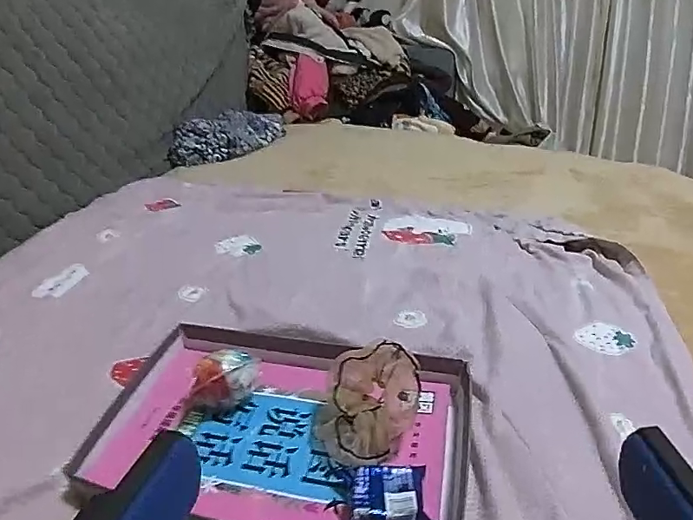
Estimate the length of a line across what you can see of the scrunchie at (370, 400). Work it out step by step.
Physical size ~ 7.5 cm
Edges: (326, 394), (414, 416)
Apparent size = sqrt((414 - 326)**2 + (416 - 394)**2) = 91 px
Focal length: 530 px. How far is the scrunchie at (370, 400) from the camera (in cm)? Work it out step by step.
Distance from the camera = focal length * physical size / apparent size = 530 * 7.5 / 91 = 43.7 cm
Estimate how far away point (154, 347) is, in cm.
53.4
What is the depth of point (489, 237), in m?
0.866
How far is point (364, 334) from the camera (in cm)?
58.0
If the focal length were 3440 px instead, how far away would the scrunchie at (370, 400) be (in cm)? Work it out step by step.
Distance from the camera = focal length * physical size / apparent size = 3440 * 7.5 / 91 = 283.5 cm
